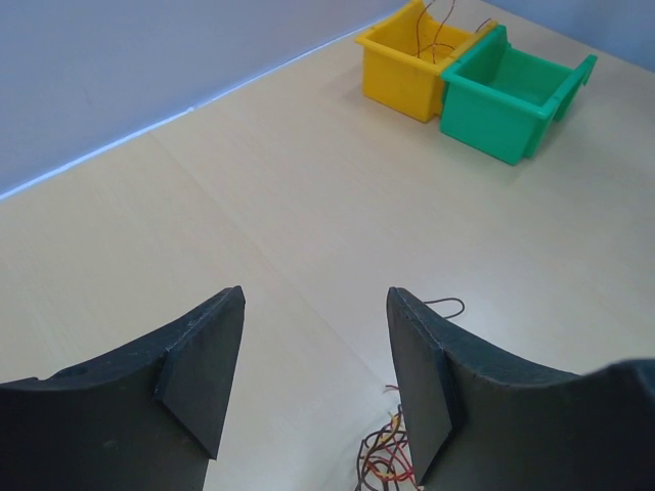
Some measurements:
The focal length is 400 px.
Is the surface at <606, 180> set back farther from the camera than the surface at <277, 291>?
Yes
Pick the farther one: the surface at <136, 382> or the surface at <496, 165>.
The surface at <496, 165>
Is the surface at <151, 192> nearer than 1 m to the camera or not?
Yes
